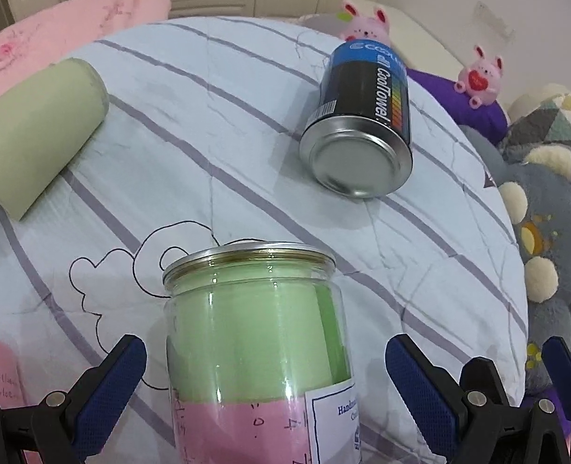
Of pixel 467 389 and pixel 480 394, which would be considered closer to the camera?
pixel 480 394

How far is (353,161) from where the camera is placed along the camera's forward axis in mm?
150

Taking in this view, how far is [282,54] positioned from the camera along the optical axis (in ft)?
0.82

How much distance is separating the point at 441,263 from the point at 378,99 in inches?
4.23

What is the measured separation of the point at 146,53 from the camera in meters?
0.23

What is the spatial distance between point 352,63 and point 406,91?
40 mm

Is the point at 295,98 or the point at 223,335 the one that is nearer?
the point at 223,335

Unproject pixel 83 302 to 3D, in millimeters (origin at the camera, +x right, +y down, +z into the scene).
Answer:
(-107, 36, 124)

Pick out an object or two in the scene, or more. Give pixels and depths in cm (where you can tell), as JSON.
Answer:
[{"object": "striped round table", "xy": [223, 133], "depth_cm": 18.8}, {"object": "clear cup-shaped jar", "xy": [266, 391]}, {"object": "pale green cup", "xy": [33, 133], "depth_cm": 11.2}]

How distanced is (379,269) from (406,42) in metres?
1.19

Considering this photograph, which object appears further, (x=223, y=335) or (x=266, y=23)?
(x=266, y=23)

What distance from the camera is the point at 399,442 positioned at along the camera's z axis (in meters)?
0.12

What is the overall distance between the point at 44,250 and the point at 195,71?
0.19 metres

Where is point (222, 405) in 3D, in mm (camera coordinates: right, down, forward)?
(-17, 48, 69)

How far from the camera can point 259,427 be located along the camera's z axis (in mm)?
66

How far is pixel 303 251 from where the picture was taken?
3.46 inches

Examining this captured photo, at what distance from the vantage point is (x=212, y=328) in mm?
78

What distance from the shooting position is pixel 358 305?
0.15 meters
